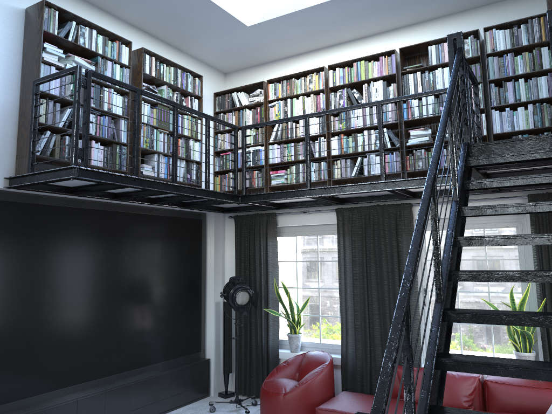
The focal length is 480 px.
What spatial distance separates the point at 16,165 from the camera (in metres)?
4.26

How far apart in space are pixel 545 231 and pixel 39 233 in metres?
4.89

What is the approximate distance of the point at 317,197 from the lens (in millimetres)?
5113

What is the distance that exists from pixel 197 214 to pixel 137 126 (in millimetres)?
2369

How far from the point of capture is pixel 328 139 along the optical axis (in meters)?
5.85

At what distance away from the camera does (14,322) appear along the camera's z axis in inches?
168

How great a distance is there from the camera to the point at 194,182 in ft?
19.5

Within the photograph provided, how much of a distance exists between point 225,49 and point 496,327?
463 cm

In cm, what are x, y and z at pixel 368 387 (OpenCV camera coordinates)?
(104, 224, 536)

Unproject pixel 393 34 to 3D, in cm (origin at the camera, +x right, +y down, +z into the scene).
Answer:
(143, -187, 584)

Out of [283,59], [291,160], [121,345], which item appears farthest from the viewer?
[283,59]

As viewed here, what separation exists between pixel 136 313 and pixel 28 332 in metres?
1.28

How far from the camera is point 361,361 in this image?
547 centimetres

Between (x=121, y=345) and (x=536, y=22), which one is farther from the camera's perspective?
(x=121, y=345)

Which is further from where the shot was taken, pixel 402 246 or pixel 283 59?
pixel 283 59

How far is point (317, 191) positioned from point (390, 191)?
0.76 meters

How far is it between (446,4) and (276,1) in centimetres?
189

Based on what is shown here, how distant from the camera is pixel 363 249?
5.58 meters

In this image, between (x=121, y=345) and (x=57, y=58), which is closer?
(x=57, y=58)

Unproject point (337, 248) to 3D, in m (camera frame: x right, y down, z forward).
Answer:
(0.78, 0.77, 6.05)

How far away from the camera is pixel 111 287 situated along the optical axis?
5196mm

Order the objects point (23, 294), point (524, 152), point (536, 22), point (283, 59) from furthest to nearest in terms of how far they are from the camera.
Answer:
1. point (283, 59)
2. point (536, 22)
3. point (23, 294)
4. point (524, 152)

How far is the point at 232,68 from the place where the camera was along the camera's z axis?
22.8 feet
